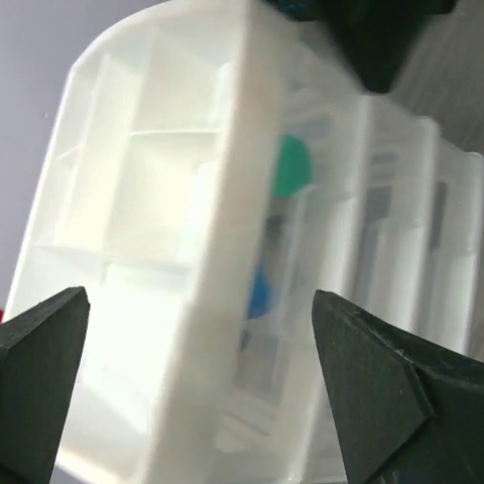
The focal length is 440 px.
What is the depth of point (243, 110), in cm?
19.3
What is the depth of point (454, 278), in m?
0.312
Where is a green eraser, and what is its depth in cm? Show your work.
Pixel: (292, 176)
Opposite edges: (289, 196), (300, 139)
Size in pixels = √((300 − 289)² + (196 − 139)²) = 58 px
Physical size ≈ 3.2 cm
Distance = focal length × physical size ÷ size in pixels = 440 × 3.2 ÷ 58 = 24.3 cm
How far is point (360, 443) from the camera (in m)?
0.103
